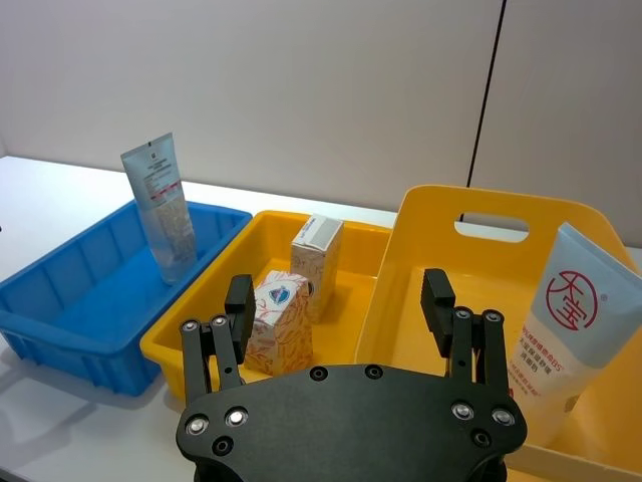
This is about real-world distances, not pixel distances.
How distant is pixel [338, 155] from pixel [150, 19]?
About 13.6 inches.
How distant is pixel [490, 403] from pixel [293, 434]?
About 2.2 inches.
How distant is pixel [43, 345] from pixel [451, 155]?
About 20.7 inches.
Say whether pixel [490, 403] sits closer to the lens than pixel [451, 155] does.
Yep.
Along the viewing direction, how far away is pixel [150, 19]?
About 23.0 inches.
camera distance: pixel [338, 155] less than pixel [43, 345]?
Nope.
Please tell me the depth of pixel [293, 434] as seen from the camera.
About 4.0 inches.
the depth at pixel [216, 230]?
About 20.4 inches.
